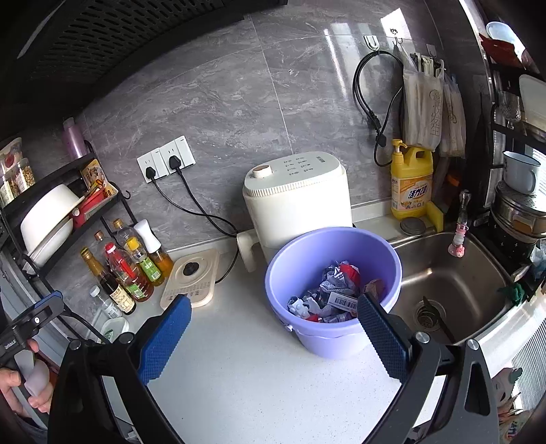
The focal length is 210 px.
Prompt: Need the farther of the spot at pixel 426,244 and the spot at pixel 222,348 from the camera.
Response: The spot at pixel 426,244.

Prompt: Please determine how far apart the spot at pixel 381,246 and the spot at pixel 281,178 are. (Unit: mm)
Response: 206 mm.

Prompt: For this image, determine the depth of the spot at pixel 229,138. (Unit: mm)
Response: 497 mm.

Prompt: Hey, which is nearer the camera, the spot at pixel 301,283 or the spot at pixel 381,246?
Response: The spot at pixel 381,246.

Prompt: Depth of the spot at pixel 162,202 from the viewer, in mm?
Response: 588 mm.

